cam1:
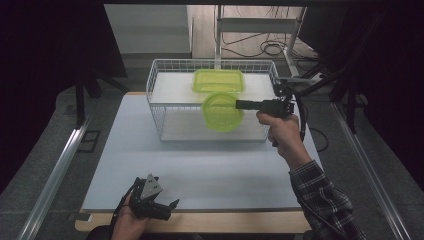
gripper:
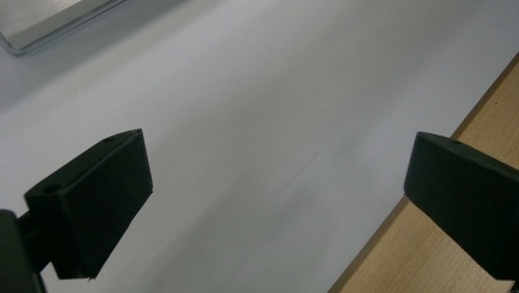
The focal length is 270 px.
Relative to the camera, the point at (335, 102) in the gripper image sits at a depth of 15.9cm.
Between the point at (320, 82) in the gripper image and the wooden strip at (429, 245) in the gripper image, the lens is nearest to the wooden strip at (429, 245) in the gripper image.
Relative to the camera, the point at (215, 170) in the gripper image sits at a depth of 14.1cm.
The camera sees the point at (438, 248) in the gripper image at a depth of 13.0cm.
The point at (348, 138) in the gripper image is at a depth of 14.6cm.
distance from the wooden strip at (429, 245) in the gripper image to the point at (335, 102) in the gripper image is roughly 8.9cm
